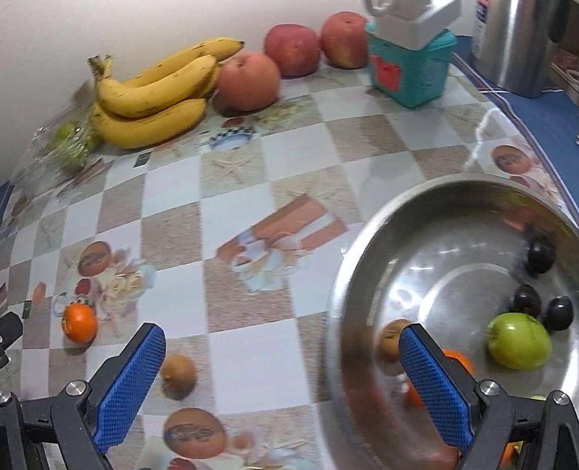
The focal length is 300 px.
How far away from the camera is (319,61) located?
1.081 feet

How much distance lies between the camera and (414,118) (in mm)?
274

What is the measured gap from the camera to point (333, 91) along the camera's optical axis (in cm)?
31.5

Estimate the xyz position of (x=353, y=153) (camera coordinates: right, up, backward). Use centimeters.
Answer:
(5.9, 7.6, -25.9)

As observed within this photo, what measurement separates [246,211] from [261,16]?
0.30 meters

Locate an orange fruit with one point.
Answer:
(462, 359)

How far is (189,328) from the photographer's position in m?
0.21

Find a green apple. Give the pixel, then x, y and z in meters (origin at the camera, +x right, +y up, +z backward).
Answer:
[519, 340], at (0.142, -0.063, -0.130)

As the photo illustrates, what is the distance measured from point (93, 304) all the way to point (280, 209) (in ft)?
0.66

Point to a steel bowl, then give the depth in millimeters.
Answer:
(377, 250), 189 millimeters

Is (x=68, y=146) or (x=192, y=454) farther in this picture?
(x=68, y=146)

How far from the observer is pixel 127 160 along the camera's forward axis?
0.32 m

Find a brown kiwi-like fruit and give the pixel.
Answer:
[179,373]

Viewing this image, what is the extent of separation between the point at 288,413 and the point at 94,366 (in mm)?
179

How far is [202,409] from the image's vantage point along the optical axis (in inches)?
6.93

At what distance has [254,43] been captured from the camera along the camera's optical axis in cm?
35.9

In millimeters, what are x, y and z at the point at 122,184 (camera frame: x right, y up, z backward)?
(-193, 60, -298)

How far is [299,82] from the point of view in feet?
1.10

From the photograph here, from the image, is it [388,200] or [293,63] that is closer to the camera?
[388,200]

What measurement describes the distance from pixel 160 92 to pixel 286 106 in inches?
5.76

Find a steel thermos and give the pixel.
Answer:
(516,6)

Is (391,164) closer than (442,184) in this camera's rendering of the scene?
No
